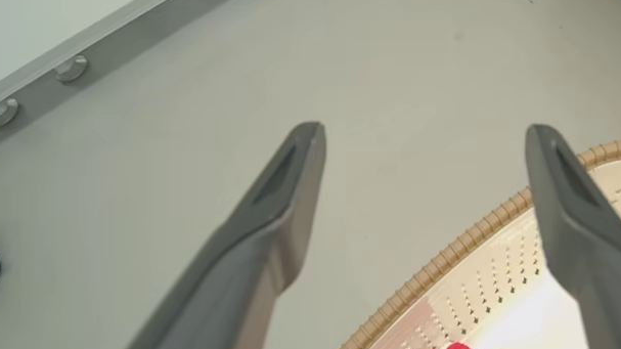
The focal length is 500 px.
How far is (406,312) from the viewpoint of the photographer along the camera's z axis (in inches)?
10.69

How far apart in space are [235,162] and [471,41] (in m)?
0.268

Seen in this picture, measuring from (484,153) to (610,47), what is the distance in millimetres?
177

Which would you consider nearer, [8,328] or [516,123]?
[516,123]

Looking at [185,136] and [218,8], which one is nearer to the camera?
[185,136]

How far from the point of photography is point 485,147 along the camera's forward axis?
446 mm

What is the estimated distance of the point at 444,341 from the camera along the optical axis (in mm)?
333

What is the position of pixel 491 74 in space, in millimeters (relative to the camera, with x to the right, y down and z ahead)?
(180, -99, 474)

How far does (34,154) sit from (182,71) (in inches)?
6.80

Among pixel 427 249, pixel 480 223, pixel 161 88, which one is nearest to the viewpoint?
pixel 480 223

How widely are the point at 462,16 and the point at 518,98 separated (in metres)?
0.119

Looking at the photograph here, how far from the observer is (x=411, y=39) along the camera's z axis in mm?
517

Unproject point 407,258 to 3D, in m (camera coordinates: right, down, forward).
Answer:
(0.082, 0.071, 0.427)

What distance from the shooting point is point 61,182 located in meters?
0.560

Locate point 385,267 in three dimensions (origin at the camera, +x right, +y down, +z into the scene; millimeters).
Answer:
(64, 78, 430)

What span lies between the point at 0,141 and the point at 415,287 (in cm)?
52.2

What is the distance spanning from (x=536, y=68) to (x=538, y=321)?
24.5 centimetres

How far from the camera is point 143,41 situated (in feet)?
2.020

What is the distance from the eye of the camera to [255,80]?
549 mm

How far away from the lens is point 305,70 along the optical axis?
0.537 metres

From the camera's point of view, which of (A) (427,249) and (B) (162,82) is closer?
(A) (427,249)

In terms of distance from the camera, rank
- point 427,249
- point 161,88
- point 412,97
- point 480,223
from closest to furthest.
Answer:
point 480,223, point 427,249, point 412,97, point 161,88

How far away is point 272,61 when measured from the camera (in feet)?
1.817
